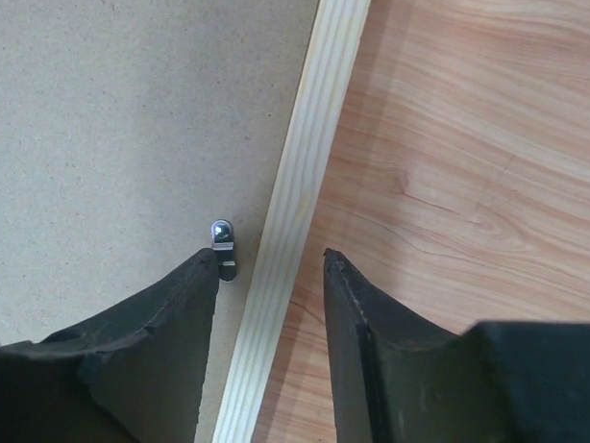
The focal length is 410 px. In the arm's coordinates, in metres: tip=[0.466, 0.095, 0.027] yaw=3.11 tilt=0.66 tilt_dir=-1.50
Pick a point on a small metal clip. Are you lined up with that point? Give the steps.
Small metal clip: pixel (220, 229)
Where the gripper would land, going straight down: (266, 259)
Offset right in the picture ≈ -0.018 m
Offset up in the picture ≈ 0.010 m
Picture right, in the arm's axes = (cos(yaw), sin(yaw)) = (cos(3.11), sin(3.11)) = (-1.000, 0.032)
Picture up, in the arm's axes = (-sin(yaw), cos(yaw)) = (-0.032, -1.000)
Move = offset right × picture right + offset up × picture up = -0.018 × (-1.000, 0.032) + 0.010 × (-0.032, -1.000) = (0.018, -0.011) m
Target = tip + move = (0.466, 0.095) + (0.018, -0.011) = (0.484, 0.084) m
Distance to move = √(0.018² + (-0.011)²) = 0.021 m
Lined up (within 0.02 m)? 0.021 ≥ 0.02, so no
